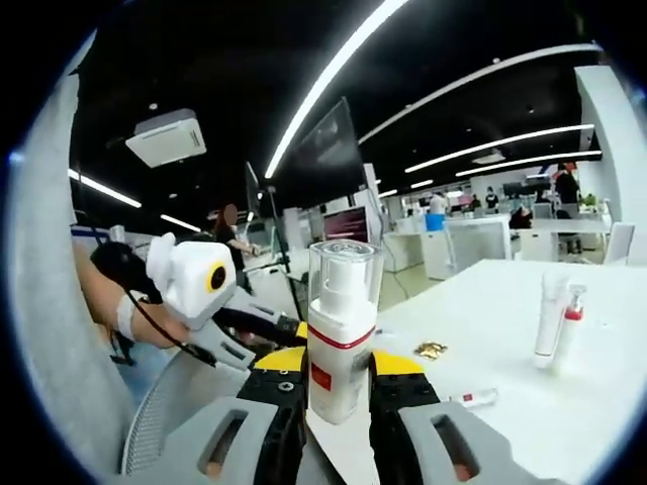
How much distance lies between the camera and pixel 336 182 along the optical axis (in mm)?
813

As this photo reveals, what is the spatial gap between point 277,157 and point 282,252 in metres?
2.497

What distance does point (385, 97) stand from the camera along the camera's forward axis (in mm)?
2389

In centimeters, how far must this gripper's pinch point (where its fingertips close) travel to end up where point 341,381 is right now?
3.4

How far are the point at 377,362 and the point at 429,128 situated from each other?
4.387 metres

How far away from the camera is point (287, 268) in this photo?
1638 millimetres

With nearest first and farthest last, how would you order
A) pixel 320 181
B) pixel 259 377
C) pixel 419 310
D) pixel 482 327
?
1. pixel 259 377
2. pixel 482 327
3. pixel 419 310
4. pixel 320 181

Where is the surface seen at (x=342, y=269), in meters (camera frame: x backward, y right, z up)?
(-0.085, 0.002, -0.006)

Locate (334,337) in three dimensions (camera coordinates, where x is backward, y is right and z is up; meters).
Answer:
(-0.090, -0.001, -0.038)

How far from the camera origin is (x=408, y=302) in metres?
0.727

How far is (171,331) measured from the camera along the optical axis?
15.4cm

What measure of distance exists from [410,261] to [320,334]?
4073mm

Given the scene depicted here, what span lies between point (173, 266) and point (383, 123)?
3.833m

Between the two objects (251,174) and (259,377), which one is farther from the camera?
(251,174)

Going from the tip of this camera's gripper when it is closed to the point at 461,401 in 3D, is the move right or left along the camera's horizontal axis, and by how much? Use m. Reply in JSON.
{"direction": "right", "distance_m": 0.174}

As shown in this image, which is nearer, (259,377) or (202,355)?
(259,377)

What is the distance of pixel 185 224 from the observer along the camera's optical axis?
4296mm

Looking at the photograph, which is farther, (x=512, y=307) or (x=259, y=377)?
(x=512, y=307)

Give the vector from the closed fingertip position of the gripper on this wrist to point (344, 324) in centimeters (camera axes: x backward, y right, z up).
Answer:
(4.0, -0.8, 2.5)

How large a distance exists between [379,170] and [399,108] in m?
2.776

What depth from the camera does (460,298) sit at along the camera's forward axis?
0.645 metres

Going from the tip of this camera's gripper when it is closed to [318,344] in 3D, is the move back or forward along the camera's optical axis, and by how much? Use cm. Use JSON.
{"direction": "back", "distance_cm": 3.1}

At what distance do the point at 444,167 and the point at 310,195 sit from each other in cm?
558.6

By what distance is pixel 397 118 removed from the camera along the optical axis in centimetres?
290.6

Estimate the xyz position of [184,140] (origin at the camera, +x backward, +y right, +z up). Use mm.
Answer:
(-1785, -1805, 1329)

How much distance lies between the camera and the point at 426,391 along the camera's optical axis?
2.49 inches

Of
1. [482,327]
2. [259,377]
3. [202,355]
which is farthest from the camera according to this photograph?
[482,327]
